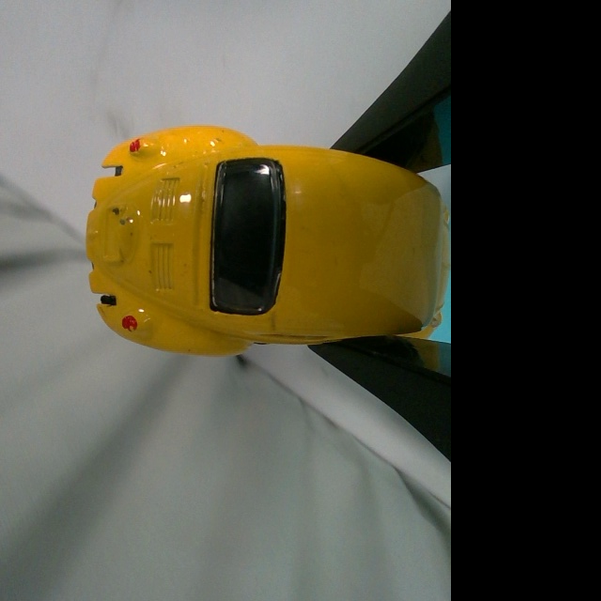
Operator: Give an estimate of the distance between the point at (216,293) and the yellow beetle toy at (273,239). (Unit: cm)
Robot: I'd say 1.4 centimetres.
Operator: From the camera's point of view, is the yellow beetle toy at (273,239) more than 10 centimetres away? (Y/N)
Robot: N.
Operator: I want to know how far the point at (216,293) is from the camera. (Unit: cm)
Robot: Around 6.8 centimetres.
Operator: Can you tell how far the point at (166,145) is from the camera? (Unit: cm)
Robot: It's about 7.4 centimetres away.
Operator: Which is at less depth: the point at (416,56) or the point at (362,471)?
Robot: Pretty sure it's the point at (416,56).
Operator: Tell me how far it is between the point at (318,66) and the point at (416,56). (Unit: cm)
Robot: Roughly 29.6 centimetres in a straight line.
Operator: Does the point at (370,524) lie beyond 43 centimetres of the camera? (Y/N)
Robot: N.
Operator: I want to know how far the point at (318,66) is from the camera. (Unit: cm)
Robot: Around 31.1 centimetres.
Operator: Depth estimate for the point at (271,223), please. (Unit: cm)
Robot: Looks like 6.5 centimetres.
